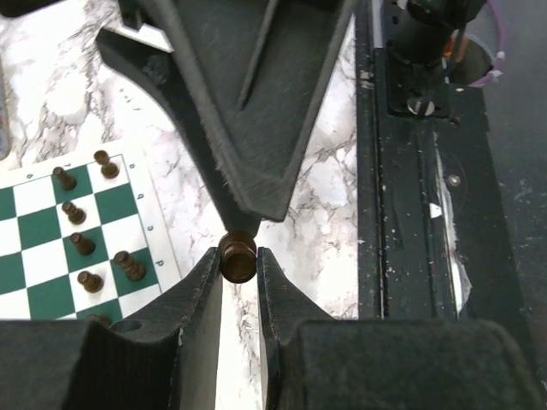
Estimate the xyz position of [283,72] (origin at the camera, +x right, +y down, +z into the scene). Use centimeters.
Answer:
(0.3, -4.2, 11.7)

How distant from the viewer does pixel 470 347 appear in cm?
3.4

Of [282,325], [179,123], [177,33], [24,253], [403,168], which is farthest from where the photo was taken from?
[403,168]

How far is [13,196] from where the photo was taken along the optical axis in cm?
35.3

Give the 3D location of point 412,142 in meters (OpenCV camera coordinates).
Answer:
(0.153, -0.070, 0.416)

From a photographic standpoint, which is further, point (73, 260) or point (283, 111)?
point (73, 260)

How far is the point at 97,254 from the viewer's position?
33.5cm

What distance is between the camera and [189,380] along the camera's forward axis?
66mm

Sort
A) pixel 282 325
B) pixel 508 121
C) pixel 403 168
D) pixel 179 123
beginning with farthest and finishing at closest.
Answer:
pixel 508 121
pixel 403 168
pixel 179 123
pixel 282 325

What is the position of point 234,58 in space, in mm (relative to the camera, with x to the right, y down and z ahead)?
(-12, -46, 115)

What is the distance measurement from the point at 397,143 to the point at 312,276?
182 millimetres

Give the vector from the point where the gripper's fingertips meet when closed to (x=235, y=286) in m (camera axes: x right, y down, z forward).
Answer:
(-0.021, 0.053, 0.184)

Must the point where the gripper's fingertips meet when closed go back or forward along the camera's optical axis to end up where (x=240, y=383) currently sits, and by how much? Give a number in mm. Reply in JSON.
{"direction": "forward", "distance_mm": 148}

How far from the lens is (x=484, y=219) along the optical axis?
37.7 centimetres

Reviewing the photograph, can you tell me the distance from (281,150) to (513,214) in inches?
14.16

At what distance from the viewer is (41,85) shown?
42.1 cm

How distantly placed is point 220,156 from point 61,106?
386 mm

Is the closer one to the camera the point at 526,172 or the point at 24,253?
the point at 24,253

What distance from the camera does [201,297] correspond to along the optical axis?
9.2cm

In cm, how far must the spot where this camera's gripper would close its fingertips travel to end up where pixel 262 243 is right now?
20.4

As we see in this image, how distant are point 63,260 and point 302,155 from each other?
30.1 cm

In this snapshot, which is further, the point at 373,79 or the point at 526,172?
the point at 373,79

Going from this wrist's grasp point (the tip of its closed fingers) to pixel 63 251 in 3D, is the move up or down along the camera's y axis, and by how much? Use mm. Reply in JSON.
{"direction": "down", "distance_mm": 23}

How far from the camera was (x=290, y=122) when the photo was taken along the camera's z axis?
115 mm

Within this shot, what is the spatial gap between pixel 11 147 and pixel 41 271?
152mm

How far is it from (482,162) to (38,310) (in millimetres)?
461

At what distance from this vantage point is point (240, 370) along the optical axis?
301 millimetres
